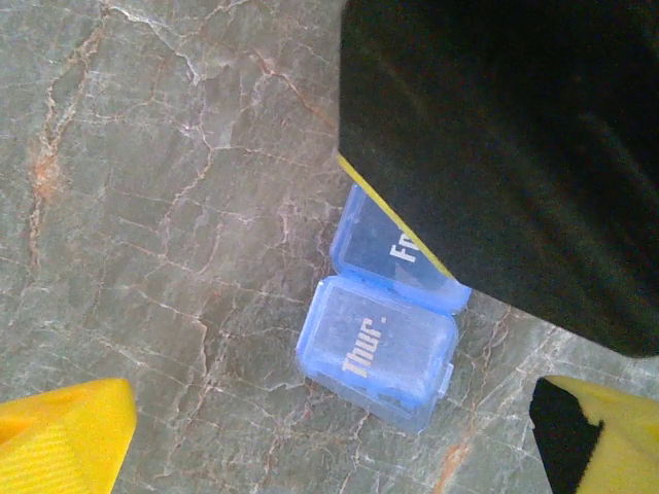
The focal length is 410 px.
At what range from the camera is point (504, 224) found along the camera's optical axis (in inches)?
2.07

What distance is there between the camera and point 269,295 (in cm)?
13.5

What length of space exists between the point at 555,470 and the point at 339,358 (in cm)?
5.4

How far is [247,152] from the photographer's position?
13.5 centimetres

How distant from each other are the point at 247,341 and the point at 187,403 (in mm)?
30

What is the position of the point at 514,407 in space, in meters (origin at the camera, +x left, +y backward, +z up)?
(-0.062, -0.131, -0.052)

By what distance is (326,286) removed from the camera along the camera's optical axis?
11.2 centimetres

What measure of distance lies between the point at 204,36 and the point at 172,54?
1.2 centimetres

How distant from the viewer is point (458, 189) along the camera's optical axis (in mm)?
54

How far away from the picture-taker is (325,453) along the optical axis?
0.135 m

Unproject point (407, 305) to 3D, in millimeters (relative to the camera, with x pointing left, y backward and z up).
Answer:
(-22, -110, -16)

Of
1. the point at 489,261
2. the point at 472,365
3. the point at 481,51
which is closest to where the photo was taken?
the point at 481,51

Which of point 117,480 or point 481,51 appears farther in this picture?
point 117,480

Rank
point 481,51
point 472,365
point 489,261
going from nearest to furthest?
point 481,51
point 489,261
point 472,365

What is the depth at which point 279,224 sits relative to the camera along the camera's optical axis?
13.5 cm

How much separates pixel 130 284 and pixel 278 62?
0.295 ft

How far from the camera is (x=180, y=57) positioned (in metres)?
0.135

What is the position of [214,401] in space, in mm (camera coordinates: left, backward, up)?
(37, -136, -52)

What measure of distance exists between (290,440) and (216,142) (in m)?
0.103

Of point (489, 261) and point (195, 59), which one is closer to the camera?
point (489, 261)

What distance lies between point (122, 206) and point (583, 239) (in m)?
0.135

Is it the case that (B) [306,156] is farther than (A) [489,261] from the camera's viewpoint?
Yes

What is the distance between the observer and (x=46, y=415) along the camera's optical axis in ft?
0.233
